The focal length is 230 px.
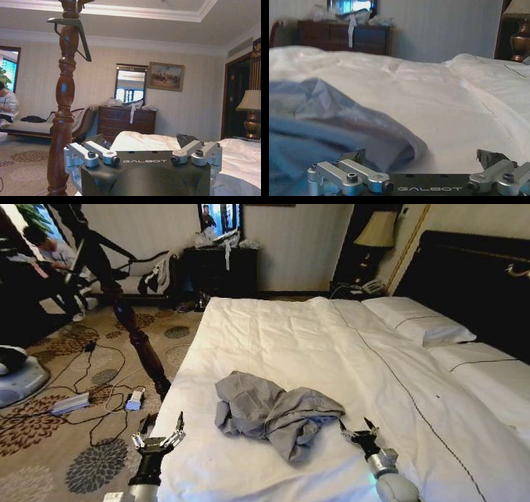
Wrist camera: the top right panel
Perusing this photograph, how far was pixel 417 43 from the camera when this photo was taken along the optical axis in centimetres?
349.6

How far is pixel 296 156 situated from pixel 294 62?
0.788 meters

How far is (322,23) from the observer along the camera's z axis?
9.908ft

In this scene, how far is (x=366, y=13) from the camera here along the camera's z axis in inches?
120.67

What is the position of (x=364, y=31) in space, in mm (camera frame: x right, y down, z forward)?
(-444, -846, 3016)

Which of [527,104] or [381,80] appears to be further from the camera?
[381,80]

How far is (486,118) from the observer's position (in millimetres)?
433

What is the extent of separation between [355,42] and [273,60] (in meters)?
2.118

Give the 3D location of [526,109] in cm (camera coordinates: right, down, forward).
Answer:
(21.5, 2.0, 38.3)

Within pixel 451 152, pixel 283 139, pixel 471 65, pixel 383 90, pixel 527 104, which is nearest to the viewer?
pixel 283 139

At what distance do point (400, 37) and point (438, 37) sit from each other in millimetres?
568

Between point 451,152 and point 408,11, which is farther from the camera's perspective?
point 408,11

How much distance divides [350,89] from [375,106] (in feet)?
0.458

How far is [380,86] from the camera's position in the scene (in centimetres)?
63.5

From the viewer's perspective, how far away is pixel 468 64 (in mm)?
1036

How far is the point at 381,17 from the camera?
3.033 metres

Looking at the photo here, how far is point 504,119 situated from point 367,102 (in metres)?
0.274

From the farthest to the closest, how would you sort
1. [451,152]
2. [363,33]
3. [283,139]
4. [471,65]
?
[363,33] → [471,65] → [451,152] → [283,139]

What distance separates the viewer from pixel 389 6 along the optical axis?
11.115ft

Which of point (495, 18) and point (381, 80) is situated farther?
point (495, 18)

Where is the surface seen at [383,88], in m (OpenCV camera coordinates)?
(-0.042, -0.025, 0.611)

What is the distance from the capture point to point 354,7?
338.5cm

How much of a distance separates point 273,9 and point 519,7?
3295 mm
